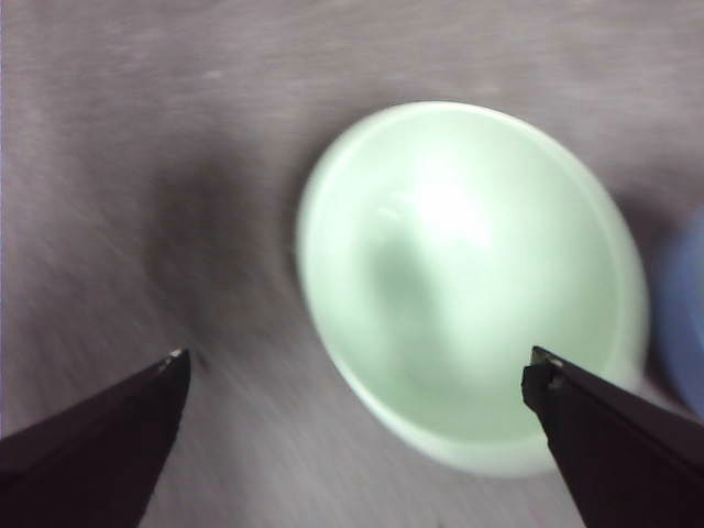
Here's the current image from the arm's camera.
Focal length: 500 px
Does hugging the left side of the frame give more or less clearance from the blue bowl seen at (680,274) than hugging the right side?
more
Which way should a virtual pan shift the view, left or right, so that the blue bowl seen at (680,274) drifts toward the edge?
left
